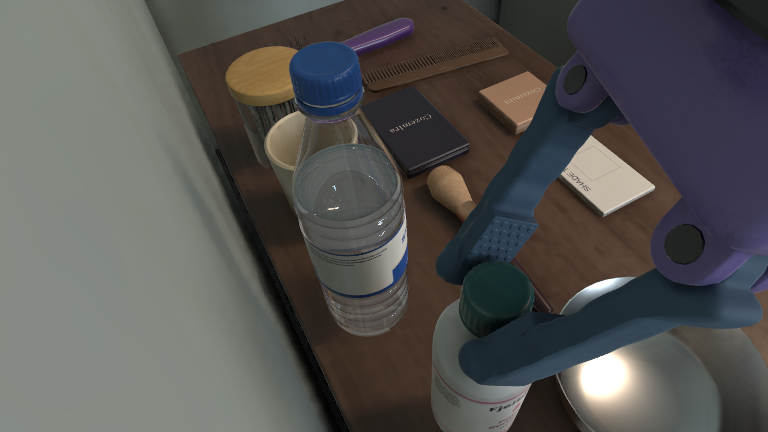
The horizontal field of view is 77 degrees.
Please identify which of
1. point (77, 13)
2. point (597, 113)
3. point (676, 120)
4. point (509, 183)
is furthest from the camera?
point (509, 183)

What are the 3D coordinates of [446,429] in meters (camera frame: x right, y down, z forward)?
(0.034, 0.117, 0.263)

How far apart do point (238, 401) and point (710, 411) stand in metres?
0.338

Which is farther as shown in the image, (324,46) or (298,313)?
(298,313)

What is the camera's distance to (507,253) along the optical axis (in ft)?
0.635

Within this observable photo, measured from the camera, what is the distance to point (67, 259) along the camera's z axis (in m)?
0.032

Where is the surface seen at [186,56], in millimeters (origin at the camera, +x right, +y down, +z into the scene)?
(-255, -206, 620)

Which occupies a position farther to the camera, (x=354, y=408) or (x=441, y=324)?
(x=354, y=408)

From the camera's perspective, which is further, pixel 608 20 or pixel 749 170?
pixel 608 20

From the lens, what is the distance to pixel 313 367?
3.386ft

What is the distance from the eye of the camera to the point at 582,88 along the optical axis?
14.7 cm

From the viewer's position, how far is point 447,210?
0.430 m

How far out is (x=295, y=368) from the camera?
273 millimetres

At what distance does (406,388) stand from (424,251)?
0.380ft

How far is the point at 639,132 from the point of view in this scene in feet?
0.374

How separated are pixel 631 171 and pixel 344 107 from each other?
328mm

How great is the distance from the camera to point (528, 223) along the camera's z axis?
0.606 feet

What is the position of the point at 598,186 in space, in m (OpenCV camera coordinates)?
(0.191, -0.026, 0.427)

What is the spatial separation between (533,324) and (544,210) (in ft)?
0.950

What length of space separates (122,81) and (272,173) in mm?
379

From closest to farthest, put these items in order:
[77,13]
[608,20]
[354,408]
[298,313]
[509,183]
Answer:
[77,13] → [608,20] → [509,183] → [354,408] → [298,313]

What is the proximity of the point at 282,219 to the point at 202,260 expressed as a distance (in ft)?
1.131

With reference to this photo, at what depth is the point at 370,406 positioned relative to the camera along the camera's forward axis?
327 mm
